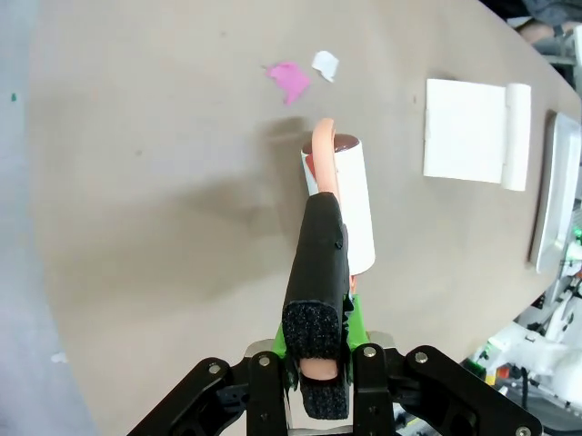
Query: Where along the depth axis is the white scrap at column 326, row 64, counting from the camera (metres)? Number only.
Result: 0.233
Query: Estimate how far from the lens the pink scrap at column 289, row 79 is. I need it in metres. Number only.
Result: 0.222
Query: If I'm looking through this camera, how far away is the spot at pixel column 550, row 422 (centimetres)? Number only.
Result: 263.1
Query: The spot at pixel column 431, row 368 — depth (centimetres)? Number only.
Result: 9.2
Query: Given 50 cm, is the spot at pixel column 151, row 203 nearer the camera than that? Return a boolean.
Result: True
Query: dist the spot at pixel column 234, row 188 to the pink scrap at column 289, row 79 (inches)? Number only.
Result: 3.5
